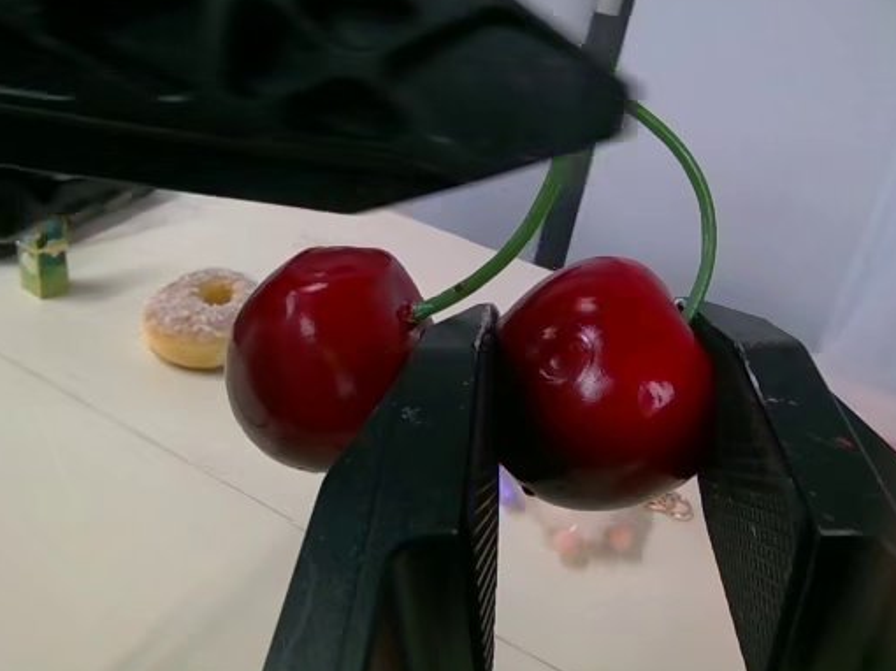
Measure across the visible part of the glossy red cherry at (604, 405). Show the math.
Real size ~ 3.0 cm
Edge pixels: (604, 259), (604, 508)
Size in the image = 508 - 259 = 249 px
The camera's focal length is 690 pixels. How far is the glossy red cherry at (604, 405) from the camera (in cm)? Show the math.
Distance = focal length * real size / size in the image = 690 * 3.0 / 249 = 8.3 cm
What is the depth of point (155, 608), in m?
0.279
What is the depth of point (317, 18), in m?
0.063
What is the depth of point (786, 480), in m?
0.060
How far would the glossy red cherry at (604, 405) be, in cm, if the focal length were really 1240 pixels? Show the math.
Distance = focal length * real size / size in the image = 1240 * 3.0 / 249 = 14.9 cm
